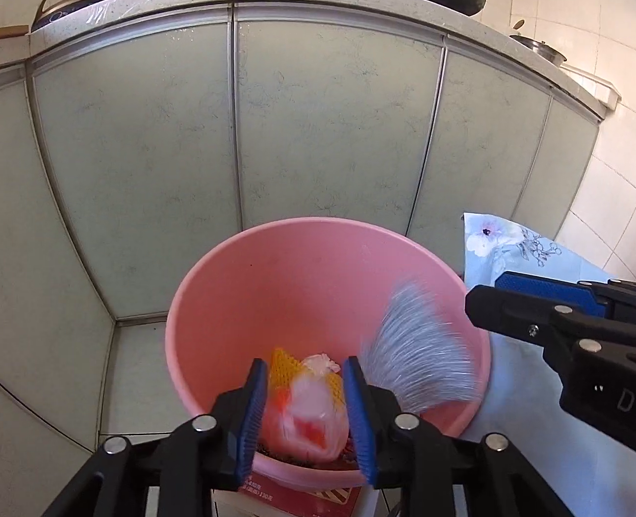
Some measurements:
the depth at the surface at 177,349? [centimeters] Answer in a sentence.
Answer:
The surface at 177,349 sits 16.1 cm from the camera.
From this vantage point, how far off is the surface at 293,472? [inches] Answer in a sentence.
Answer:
The estimated depth of the surface at 293,472 from the camera is 4.5 in.
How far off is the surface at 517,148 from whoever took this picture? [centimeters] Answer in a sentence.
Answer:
From the viewpoint of this photo, the surface at 517,148 is 64.7 cm away.
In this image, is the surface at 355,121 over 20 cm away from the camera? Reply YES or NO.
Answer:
YES
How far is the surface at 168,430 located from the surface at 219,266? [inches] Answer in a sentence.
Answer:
The real-world distance between the surface at 168,430 and the surface at 219,266 is approximately 20.1 in.
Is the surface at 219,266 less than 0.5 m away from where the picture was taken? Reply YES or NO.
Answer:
YES
